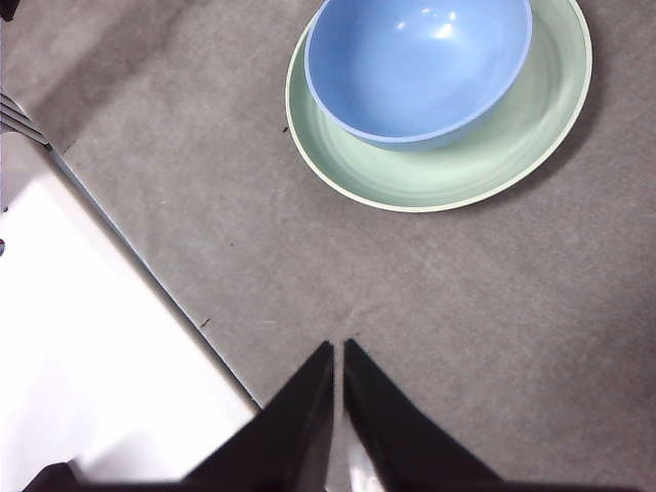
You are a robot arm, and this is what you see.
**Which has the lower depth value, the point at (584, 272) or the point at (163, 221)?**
point at (584, 272)

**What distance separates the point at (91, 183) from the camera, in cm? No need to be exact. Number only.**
40

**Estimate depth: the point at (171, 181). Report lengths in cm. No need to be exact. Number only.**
38

